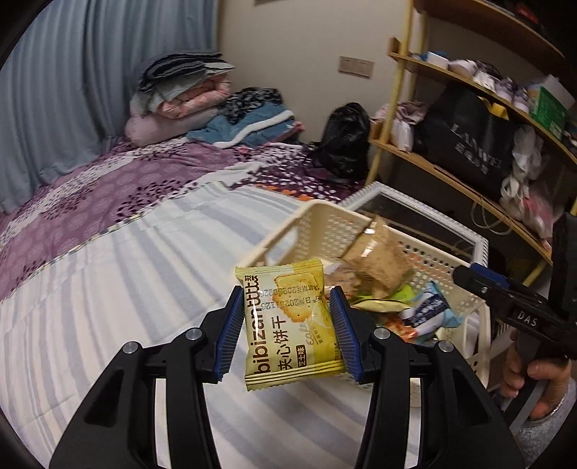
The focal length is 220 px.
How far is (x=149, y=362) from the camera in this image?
61 millimetres

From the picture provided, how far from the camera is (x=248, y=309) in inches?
4.49

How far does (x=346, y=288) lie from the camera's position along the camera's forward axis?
255mm

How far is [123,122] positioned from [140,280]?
1.368 m

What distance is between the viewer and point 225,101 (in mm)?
1105

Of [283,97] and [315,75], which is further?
[283,97]

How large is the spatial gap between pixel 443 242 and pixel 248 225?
1.565 ft

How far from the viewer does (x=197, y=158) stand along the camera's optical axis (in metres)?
0.891

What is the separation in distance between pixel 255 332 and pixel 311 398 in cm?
17.1

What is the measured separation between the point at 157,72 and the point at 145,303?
3.691ft

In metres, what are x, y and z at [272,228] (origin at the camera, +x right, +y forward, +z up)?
(-0.027, 0.431, 0.015)

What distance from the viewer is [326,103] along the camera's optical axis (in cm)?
97.8

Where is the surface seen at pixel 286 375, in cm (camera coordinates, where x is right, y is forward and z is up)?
(0.0, 9.1, -6.6)

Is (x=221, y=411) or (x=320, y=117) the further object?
(x=320, y=117)

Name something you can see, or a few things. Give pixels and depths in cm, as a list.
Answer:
- yellow biscuit packet (290,325): 10.8 cm
- basket (361,224): 30.2 cm

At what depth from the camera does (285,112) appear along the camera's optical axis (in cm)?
111.8

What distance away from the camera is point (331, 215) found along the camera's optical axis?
0.322 meters
